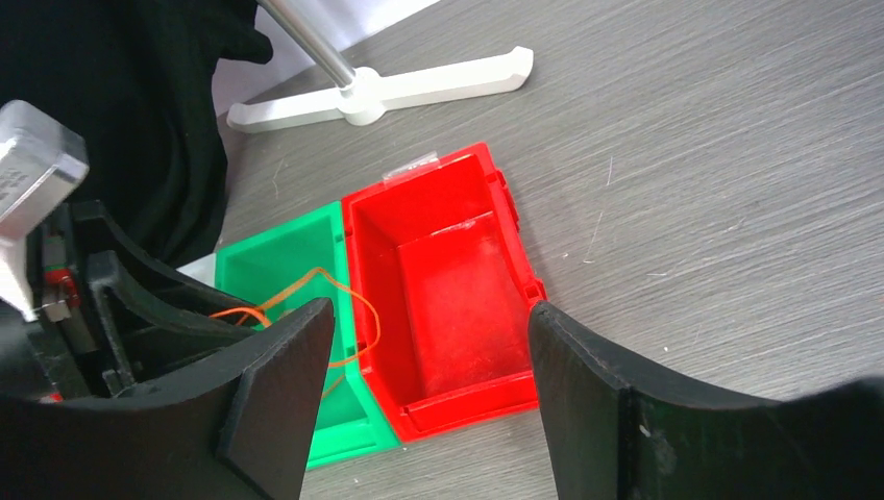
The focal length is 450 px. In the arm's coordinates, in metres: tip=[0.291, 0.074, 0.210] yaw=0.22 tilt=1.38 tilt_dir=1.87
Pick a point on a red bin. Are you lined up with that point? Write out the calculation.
Red bin: at (449, 283)
Where the gripper would land if it went straight down: (539, 405)
Error right in the image ~ -0.062 m
Error up in the image ~ 0.101 m
Image right, in the arm's axes = (cos(yaw), sin(yaw)) = (cos(0.22), sin(0.22)) = (0.976, 0.218)
Image up, in the arm's axes = (-sin(yaw), cos(yaw)) = (-0.218, 0.976)
Move = error right * image right + error up * image up = -0.062 * (0.976, 0.218) + 0.101 * (-0.218, 0.976) = (-0.083, 0.085) m
New position = tip + move = (0.291, 0.074) + (-0.083, 0.085) = (0.208, 0.159) m
Length of the move = sqrt((-0.083)**2 + 0.085**2) = 0.119 m
Lined up (within 0.02 m)? 0.119 >= 0.02, so no
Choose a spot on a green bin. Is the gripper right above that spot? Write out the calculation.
Green bin: at (262, 263)
Where the gripper would land if it went straight down: (539, 405)
Error right in the image ~ -0.212 m
Error up in the image ~ 0.122 m
Image right, in the arm's axes = (cos(yaw), sin(yaw)) = (cos(0.22), sin(0.22)) = (0.976, 0.218)
Image up, in the arm's axes = (-sin(yaw), cos(yaw)) = (-0.218, 0.976)
Move = error right * image right + error up * image up = -0.212 * (0.976, 0.218) + 0.122 * (-0.218, 0.976) = (-0.234, 0.073) m
New position = tip + move = (0.291, 0.074) + (-0.234, 0.073) = (0.057, 0.147) m
Length of the move = sqrt((-0.234)**2 + 0.073**2) = 0.245 m
Lined up (within 0.02 m)? 0.245 >= 0.02, so no
